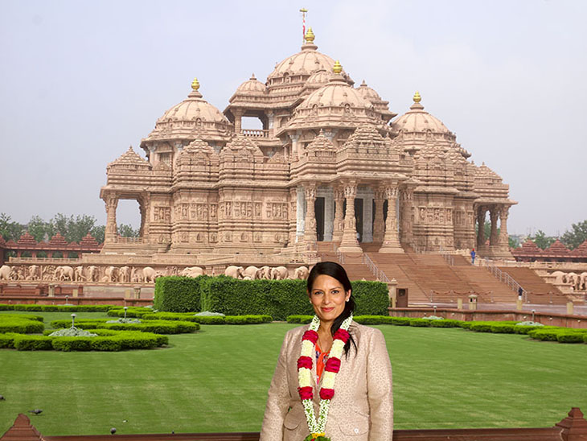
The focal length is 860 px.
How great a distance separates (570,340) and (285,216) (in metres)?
36.2

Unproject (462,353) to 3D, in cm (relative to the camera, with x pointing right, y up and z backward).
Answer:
(398, -313, -2014)

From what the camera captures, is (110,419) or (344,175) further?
(344,175)

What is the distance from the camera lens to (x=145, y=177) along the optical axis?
213ft

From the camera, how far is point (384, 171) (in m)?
52.4

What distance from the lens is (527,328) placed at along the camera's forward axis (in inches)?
1062

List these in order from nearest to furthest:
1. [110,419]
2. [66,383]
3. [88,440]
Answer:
[88,440] → [110,419] → [66,383]

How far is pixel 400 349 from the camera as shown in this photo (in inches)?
820

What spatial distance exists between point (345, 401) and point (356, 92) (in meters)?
58.7

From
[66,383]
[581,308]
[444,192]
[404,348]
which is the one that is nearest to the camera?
[66,383]

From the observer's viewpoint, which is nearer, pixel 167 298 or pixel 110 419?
pixel 110 419

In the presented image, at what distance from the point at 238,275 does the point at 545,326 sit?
21.6 metres

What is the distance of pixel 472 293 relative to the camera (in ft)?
141

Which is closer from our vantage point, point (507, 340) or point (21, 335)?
point (21, 335)

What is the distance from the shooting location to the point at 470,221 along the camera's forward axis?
65625 millimetres

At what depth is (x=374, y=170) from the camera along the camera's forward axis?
52188 millimetres

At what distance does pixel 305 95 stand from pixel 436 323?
137 ft

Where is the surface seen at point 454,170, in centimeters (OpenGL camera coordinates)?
(1228, 383, -6519)

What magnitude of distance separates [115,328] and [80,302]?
1585cm

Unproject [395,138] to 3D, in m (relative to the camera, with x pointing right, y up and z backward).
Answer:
(7.88, 6.39, -66.31)

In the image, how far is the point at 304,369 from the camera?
20.0 ft

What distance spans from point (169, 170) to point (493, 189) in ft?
87.7

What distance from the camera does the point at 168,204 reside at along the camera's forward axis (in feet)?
213
